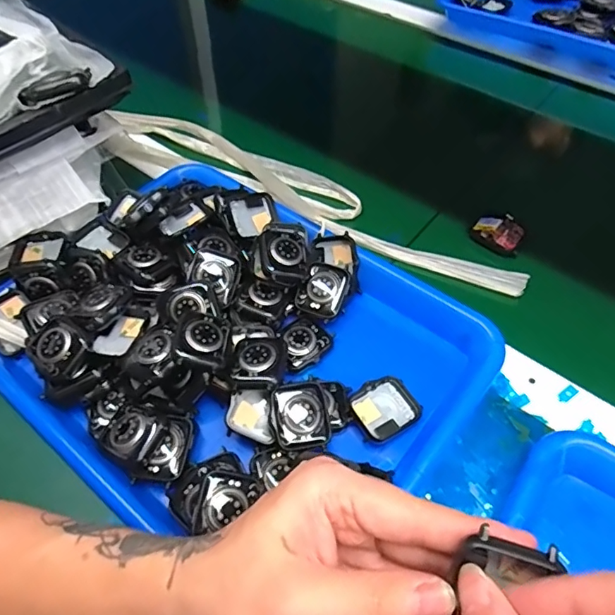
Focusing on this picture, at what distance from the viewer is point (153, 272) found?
0.382 metres

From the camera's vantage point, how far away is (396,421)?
337mm

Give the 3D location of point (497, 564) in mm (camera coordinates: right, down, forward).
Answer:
(70, 94, 183)

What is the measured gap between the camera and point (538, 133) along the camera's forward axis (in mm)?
1080

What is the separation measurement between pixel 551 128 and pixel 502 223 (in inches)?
31.07

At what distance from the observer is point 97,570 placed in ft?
0.735

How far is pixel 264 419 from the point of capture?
1.091 feet

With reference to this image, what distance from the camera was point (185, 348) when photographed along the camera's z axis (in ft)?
1.066

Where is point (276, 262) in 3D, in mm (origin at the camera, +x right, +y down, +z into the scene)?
(-23, -34, 370)

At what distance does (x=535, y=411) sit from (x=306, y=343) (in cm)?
16.6

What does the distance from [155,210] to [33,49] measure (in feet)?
0.436

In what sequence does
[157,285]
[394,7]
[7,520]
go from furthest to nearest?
[394,7] > [157,285] > [7,520]

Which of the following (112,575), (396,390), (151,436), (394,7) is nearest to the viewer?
(112,575)

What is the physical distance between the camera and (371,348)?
37.7 cm

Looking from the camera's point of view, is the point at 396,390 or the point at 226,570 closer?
the point at 226,570

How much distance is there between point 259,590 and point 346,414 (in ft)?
0.516

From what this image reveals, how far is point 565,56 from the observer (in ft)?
1.961

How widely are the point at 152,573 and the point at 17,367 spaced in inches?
8.96

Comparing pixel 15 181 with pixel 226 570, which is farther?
pixel 15 181

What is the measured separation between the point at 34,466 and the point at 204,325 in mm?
164

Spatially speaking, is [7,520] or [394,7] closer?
[7,520]

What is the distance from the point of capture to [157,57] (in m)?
0.961

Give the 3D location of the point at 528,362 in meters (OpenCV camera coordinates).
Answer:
(0.162, 0.040, 0.366)
